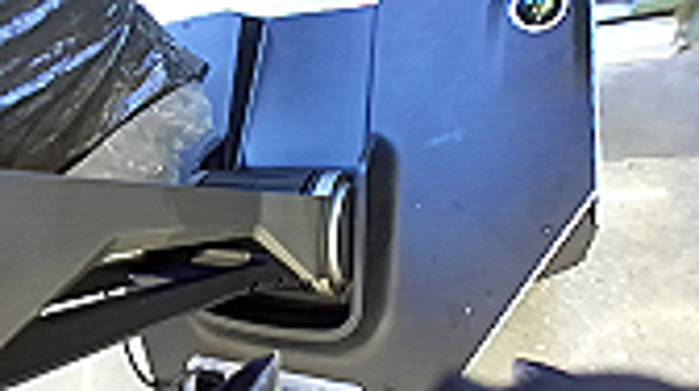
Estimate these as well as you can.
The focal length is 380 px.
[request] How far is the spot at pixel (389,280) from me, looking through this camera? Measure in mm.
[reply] about 382 mm
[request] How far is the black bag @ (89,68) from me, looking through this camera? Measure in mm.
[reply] about 236 mm
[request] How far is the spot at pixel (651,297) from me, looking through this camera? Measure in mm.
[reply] about 590 mm
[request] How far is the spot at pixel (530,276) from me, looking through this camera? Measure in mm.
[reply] about 355 mm
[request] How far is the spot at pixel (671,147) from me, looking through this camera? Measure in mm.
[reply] about 595 mm
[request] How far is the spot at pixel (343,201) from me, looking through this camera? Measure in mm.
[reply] about 350 mm
